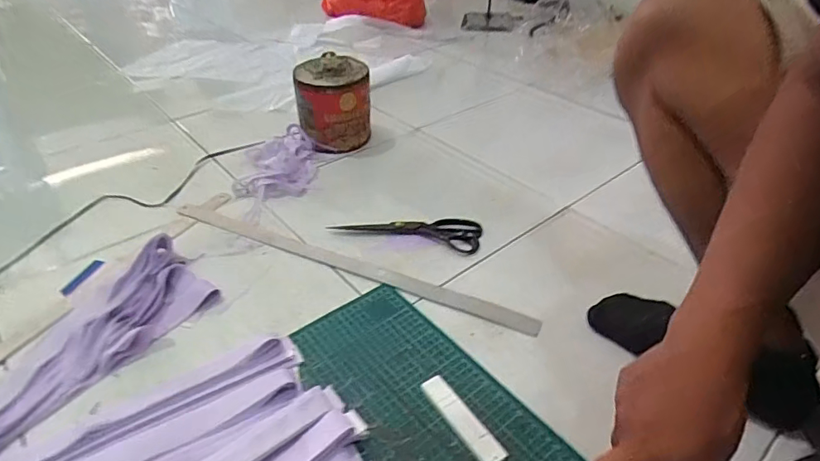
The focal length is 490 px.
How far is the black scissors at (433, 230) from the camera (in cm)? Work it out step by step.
Edge pixels: (329, 226), (477, 252)
True size across the view: about 24.5 cm
Size in the image = sqrt((477 - 329)^2 + (252 - 226)^2) = 150 px
Depth = focal length * true size / size in the image = 490 * 24.5 / 150 = 80.0 cm
